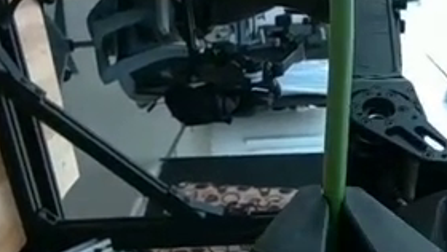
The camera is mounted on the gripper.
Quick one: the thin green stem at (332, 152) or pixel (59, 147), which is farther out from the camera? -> Pixel (59, 147) is the farther one.
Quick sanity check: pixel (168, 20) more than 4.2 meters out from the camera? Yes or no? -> No.
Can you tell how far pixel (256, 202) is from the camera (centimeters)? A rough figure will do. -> I'd say 369 centimeters.
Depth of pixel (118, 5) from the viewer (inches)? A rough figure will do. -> I'd say 78 inches.
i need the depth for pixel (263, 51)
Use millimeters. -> It's 1763 millimeters away.
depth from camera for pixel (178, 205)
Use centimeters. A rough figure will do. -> Pixel (178, 205) sits about 68 centimeters away.
